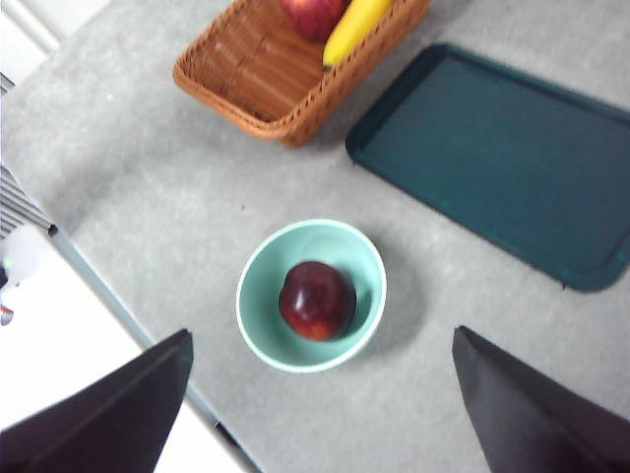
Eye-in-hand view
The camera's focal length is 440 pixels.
Q: which is nearer, the point at (276, 181) or the plum @ (317, 301)
A: plum @ (317, 301)
Q: From where this photo was taken, how far away is the point at (524, 317) (centimeters)? Digits only.
A: 33.9
Q: Can you tell if the dark green tray @ (502, 159) is more than 20 cm away from the camera?
A: Yes
Q: Which is the far one, the point at (307, 229) or the point at (51, 409)?
A: point at (307, 229)
Q: Estimate how far from the lens the point at (531, 293) is. Answer in centimeters. Digits only.
A: 34.5
